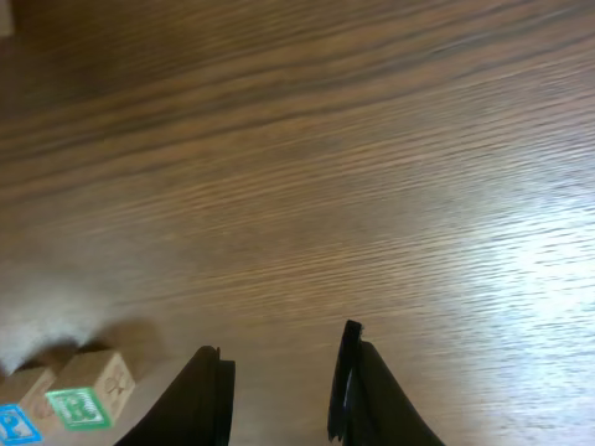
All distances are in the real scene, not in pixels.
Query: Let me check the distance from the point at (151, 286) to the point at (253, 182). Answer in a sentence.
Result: Going straight from the point at (151, 286) to the point at (253, 182) covers 3.2 inches.
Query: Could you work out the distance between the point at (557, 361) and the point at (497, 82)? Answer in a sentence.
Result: In the real scene, the point at (557, 361) and the point at (497, 82) are separated by 5.7 inches, point to point.
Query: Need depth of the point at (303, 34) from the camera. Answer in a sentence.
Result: The point at (303, 34) lies at roughly 6.2 inches from the camera.
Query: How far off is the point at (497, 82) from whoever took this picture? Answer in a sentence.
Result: The distance between the lens and the point at (497, 82) is 6.3 inches.
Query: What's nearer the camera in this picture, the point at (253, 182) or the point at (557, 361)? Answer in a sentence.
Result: Comparing the point at (253, 182) with the point at (557, 361), the nearer to the camera is the point at (253, 182).
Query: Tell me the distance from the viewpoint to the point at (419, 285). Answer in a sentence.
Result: The point at (419, 285) lies at roughly 7.8 inches from the camera.
